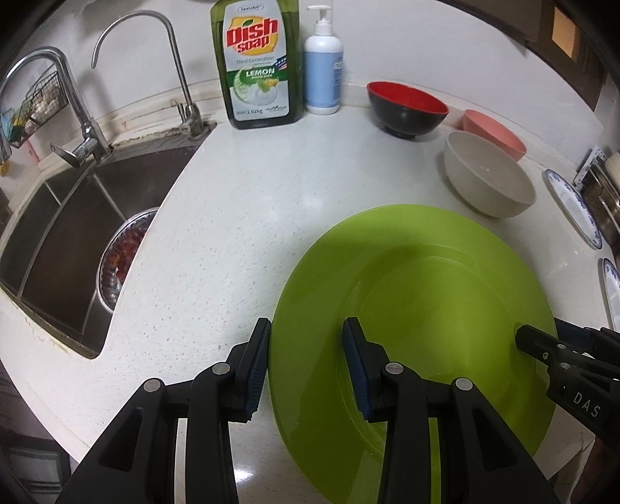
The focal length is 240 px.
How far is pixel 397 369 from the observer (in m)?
0.076

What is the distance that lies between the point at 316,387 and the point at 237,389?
0.136 feet

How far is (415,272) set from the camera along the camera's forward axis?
0.487 feet

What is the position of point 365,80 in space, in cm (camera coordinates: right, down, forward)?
(9.9, -30.9, 30.6)

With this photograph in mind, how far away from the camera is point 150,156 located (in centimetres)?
32.4

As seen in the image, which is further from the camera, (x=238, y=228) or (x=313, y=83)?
(x=313, y=83)

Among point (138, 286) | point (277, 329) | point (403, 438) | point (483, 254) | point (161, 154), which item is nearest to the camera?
point (403, 438)

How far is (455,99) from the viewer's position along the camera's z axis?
29.3 centimetres

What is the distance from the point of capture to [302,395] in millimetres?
96

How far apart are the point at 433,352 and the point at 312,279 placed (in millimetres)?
89

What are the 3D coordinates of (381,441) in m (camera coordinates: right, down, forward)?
(0.037, 0.089, 0.090)

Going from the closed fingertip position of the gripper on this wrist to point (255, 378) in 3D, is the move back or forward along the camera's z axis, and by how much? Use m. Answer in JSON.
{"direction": "back", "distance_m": 0.050}

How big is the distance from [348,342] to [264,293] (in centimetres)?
8.3

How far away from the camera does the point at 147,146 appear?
329mm

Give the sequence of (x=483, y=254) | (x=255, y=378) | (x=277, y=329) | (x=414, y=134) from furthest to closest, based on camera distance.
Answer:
(x=414, y=134)
(x=483, y=254)
(x=277, y=329)
(x=255, y=378)

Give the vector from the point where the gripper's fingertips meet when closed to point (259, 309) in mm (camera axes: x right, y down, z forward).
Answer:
(-33, -3, 29)

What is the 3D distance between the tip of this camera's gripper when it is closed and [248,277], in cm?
6.5

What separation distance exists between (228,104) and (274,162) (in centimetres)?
12.3

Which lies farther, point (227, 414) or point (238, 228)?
point (238, 228)

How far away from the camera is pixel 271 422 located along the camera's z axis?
0.120 meters

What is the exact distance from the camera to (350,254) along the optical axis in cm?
13.9

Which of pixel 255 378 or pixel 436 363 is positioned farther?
pixel 436 363

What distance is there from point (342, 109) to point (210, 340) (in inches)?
14.85

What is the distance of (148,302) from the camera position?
0.161m

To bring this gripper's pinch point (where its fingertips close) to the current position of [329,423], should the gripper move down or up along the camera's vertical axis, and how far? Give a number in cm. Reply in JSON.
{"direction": "down", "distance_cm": 3.9}

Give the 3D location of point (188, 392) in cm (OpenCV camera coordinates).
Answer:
(-4.3, 4.7, 6.9)

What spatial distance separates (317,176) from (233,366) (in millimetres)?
201
